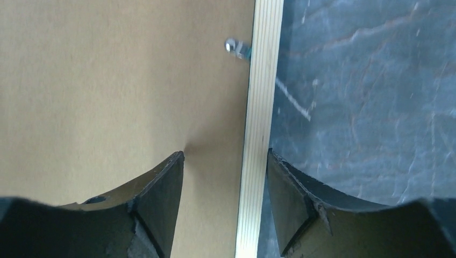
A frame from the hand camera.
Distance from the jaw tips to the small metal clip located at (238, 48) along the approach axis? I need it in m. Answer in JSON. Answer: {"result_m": 0.051}
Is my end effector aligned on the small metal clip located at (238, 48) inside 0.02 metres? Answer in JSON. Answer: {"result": false}
